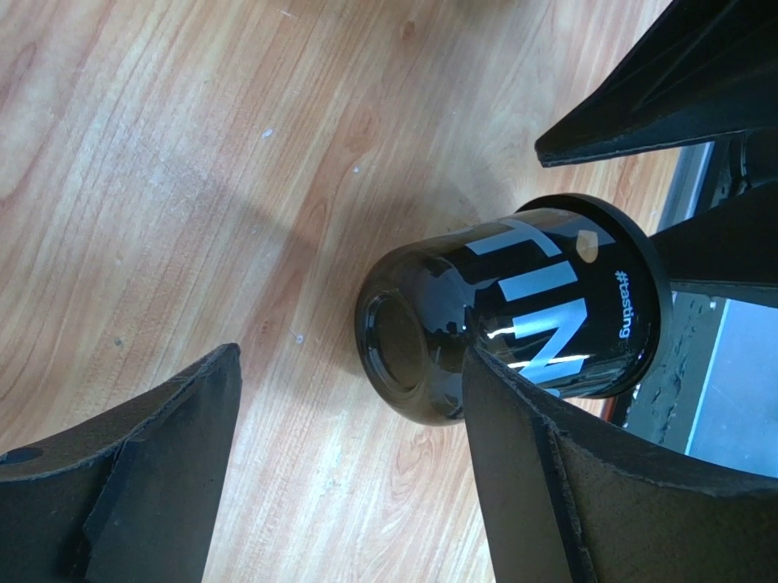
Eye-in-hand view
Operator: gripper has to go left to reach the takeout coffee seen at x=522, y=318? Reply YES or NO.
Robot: NO
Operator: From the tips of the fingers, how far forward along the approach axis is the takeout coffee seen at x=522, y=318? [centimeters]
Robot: about 2.2 cm
